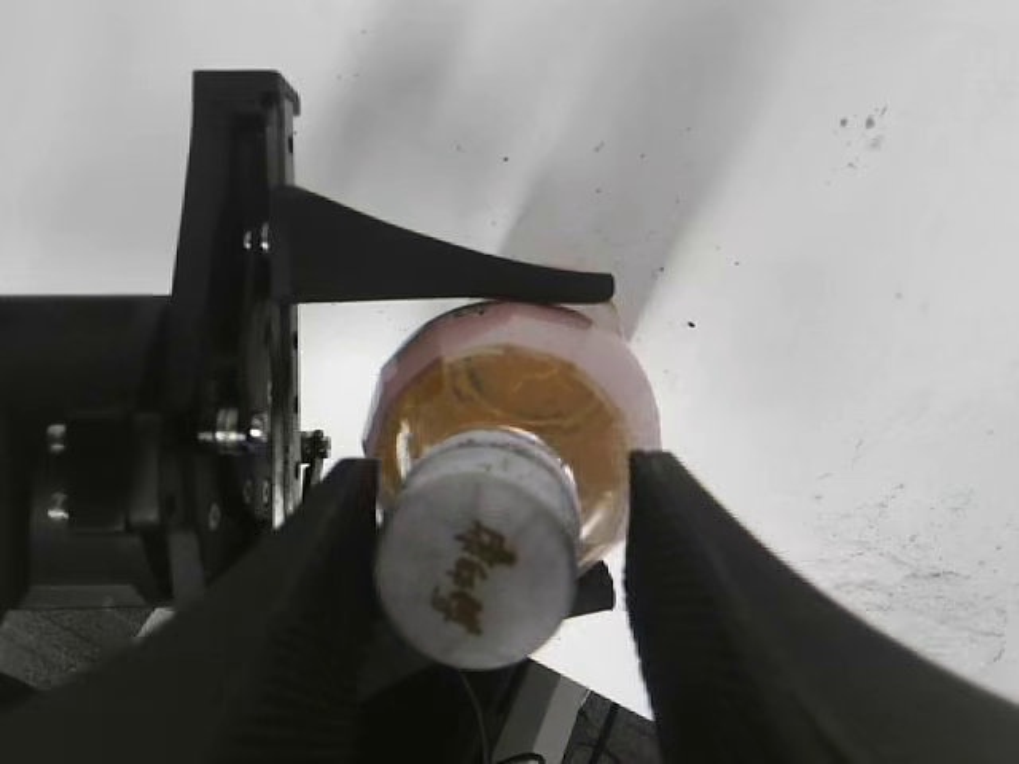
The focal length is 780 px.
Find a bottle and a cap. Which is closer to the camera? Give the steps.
Bottle: pixel (511, 409), depth ~ 14.4 cm
Cap: pixel (475, 561), depth ~ 10.6 cm
Depths: 10.6 < 14.4
Answer: cap
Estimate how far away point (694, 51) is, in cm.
29.4
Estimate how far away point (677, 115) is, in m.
0.299
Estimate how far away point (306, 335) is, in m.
0.333
